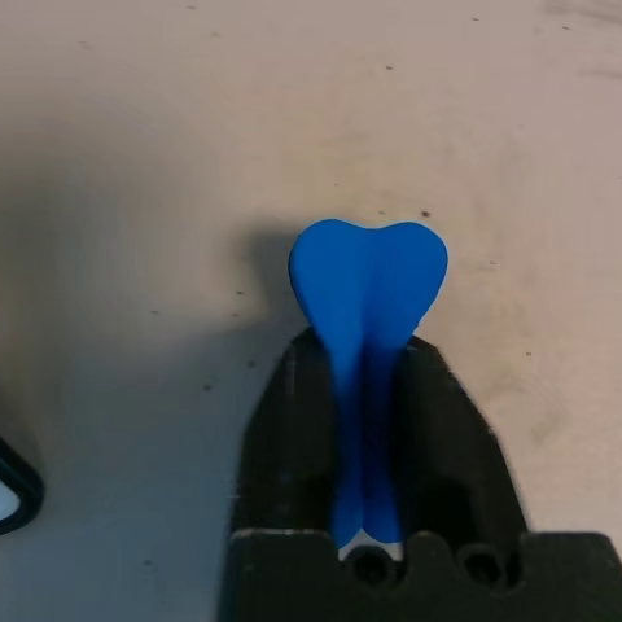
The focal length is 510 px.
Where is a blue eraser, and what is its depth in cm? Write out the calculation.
Position in the image: (368, 277)
Edge pixels: (356, 535), (370, 228)
Size in pixels = √((370 − 356)² + (535 − 228)²) = 307 px
Physical size ≈ 6.3 cm
Distance = focal length × physical size ÷ size in pixels = 510 × 6.3 ÷ 307 = 10.5 cm
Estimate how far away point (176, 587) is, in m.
0.12
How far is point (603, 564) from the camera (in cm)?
6.1
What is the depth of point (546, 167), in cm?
11.9
